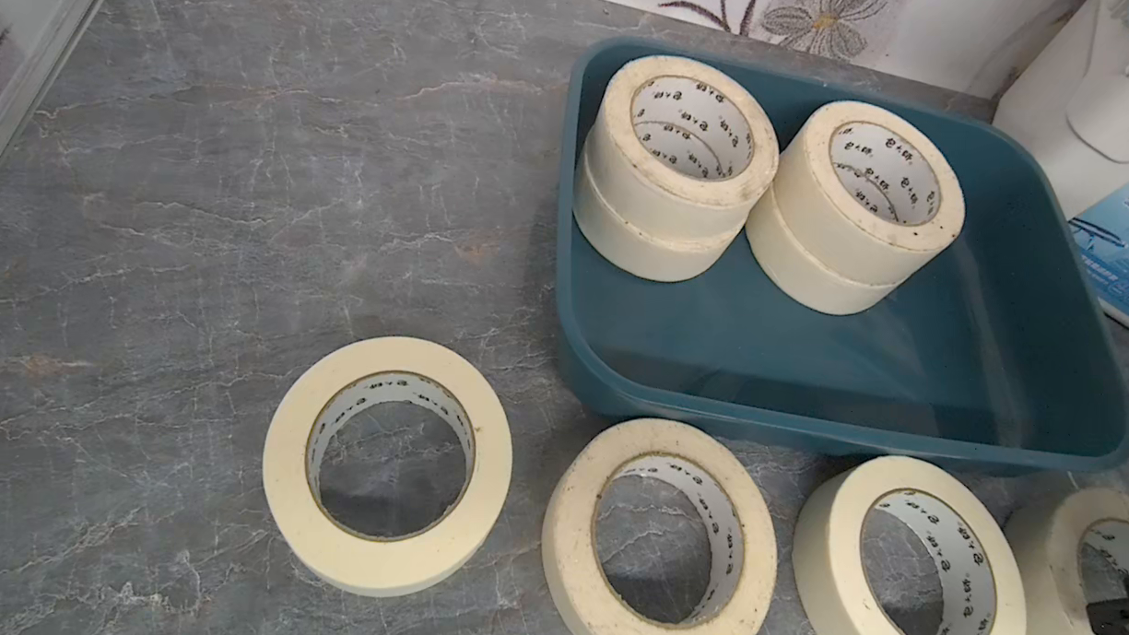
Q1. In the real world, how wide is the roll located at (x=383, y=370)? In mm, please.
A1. 115 mm

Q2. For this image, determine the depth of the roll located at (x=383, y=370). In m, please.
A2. 0.314 m

